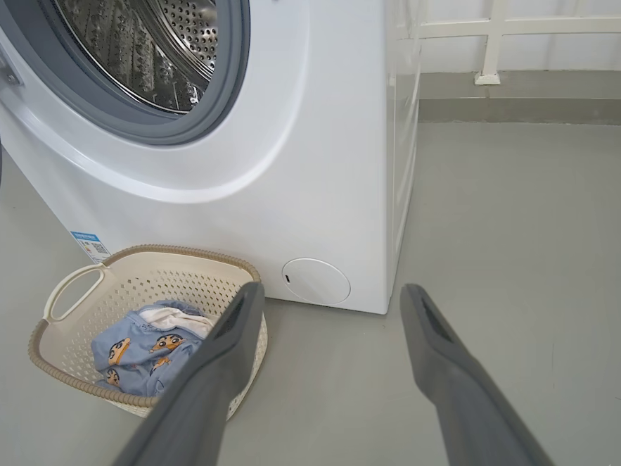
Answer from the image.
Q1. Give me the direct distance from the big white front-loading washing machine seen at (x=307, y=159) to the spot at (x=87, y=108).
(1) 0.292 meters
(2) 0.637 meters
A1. 1

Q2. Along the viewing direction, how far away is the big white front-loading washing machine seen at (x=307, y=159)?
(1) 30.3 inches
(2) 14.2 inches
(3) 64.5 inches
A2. 2

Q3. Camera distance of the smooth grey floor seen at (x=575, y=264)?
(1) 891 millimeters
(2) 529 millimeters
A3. 2

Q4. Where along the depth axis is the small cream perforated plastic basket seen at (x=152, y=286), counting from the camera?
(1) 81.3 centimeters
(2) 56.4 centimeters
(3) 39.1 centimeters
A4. 2

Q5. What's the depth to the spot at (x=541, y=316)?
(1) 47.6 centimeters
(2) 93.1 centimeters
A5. 1

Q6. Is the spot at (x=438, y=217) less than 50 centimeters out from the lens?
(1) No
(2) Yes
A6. 1

